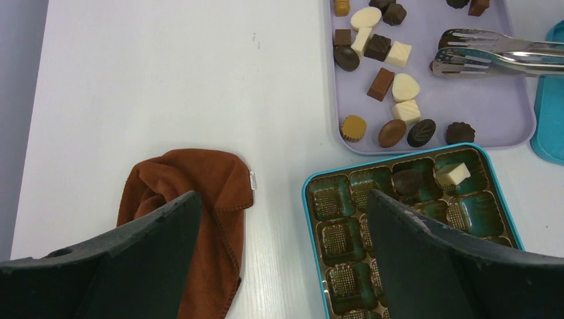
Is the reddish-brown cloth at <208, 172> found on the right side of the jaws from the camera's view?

no

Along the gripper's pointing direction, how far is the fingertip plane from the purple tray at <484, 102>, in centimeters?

The purple tray at <484, 102> is 18.5 centimeters ahead.

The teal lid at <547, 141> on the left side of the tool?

no

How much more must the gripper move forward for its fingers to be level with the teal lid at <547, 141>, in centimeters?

About 13.6 centimeters.

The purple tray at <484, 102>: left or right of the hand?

Right, as far as I can tell.

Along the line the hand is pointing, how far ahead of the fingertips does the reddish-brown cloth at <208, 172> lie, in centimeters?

The reddish-brown cloth at <208, 172>: 13.0 centimeters.

